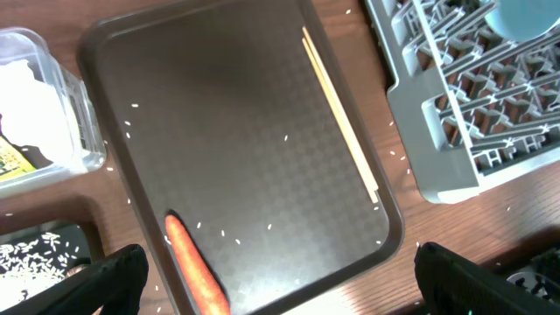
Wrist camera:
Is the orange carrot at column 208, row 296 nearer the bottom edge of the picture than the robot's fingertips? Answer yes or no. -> Yes
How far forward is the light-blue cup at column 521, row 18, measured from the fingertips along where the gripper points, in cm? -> 27.8 centimeters
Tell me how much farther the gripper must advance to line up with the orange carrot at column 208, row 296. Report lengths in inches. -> 5.7 inches
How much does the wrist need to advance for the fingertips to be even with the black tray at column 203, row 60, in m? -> 0.308 meters
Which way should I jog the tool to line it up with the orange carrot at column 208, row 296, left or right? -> Left
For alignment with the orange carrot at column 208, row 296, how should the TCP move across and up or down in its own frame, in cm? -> 8.2 centimeters to the left, 20.5 centimeters down
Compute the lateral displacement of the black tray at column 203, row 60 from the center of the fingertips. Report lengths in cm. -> 10.1 centimeters to the left
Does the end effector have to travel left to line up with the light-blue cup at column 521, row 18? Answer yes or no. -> No
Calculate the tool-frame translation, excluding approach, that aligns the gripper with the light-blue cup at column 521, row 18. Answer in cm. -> 26.5 centimeters to the right, 7.3 centimeters up
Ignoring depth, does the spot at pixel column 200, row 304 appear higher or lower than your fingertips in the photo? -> Lower
